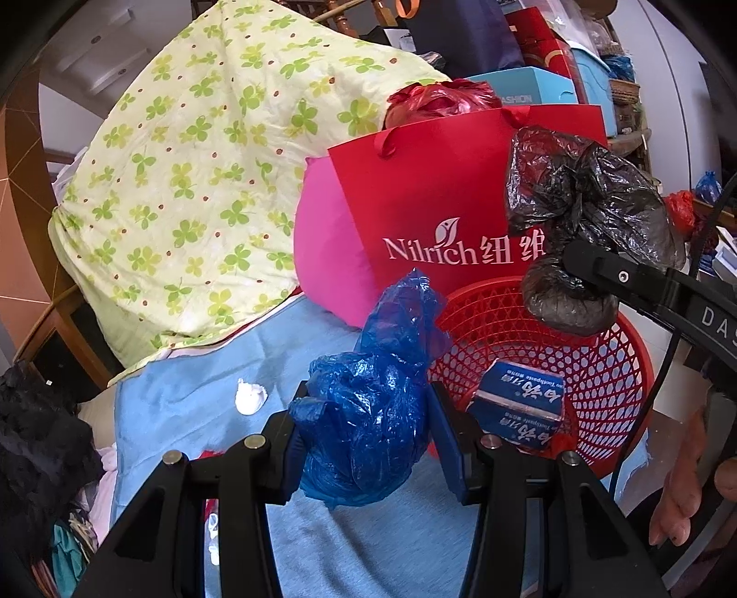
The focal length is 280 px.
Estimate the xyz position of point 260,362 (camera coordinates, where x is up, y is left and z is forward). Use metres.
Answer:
(-0.099, 0.227, 0.564)

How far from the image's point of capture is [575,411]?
0.831 ft

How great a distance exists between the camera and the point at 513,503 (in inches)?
1.90

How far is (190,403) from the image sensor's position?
1.755 feet

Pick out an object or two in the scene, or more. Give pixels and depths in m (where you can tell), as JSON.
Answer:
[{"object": "bright pink cushion", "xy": [327, 249], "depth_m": 0.500}, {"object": "round red plastic mesh basket", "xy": [613, 382]}, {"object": "red paper gift bag", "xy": [460, 193], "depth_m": 0.254}, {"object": "blue toothpaste carton", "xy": [521, 405], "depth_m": 0.214}, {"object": "light blue cloth", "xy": [193, 390], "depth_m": 0.575}, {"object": "pale yellow quilt", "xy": [184, 183], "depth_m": 0.756}]

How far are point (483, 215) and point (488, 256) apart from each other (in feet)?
0.167

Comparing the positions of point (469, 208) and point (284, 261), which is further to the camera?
point (284, 261)

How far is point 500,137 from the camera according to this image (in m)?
0.199

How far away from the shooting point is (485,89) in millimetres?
338

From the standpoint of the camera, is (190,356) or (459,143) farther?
(190,356)

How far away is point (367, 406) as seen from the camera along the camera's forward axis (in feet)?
0.320

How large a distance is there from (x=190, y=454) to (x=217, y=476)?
19.24 inches

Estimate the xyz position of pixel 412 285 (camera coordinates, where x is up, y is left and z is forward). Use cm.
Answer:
(1.6, -2.4, 15.0)

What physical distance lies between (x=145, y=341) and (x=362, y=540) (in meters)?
1.055

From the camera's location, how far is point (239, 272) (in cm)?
86.0

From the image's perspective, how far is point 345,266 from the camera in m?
0.484

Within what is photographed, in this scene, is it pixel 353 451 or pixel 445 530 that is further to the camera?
pixel 445 530

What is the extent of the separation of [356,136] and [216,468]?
0.678 metres
